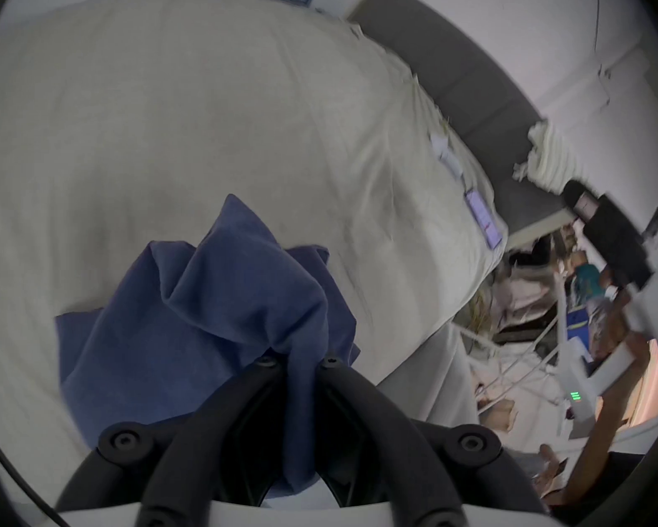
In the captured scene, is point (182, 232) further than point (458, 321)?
No

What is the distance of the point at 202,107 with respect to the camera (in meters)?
0.217

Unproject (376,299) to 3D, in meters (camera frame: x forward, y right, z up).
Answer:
(0.284, 0.058, -0.044)

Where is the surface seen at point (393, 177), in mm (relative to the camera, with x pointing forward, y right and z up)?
(372, 112, 141)

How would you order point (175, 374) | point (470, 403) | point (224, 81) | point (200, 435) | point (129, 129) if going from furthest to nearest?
point (470, 403) → point (224, 81) → point (129, 129) → point (175, 374) → point (200, 435)

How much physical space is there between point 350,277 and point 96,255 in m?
0.259

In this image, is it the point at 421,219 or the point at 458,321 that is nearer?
the point at 421,219

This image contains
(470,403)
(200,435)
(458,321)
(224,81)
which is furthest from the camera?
(458,321)

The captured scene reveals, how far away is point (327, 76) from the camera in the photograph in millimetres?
371

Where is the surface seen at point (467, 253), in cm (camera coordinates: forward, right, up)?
(45.4, 29.7, 1.6)

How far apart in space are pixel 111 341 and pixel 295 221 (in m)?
0.207

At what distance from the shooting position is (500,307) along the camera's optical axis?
1650 mm

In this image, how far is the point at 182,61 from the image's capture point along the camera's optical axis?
21.2 cm

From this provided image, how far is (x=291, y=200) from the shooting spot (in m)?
0.254

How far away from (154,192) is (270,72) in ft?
0.946

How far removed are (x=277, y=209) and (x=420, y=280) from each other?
232 mm

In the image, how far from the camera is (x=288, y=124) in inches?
11.14

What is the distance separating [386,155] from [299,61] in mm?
260

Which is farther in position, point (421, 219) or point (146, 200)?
point (421, 219)

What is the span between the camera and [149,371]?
12.4 centimetres

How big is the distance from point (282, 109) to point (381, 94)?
308 millimetres

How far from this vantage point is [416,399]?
0.329 metres

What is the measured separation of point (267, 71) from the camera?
0.292 meters
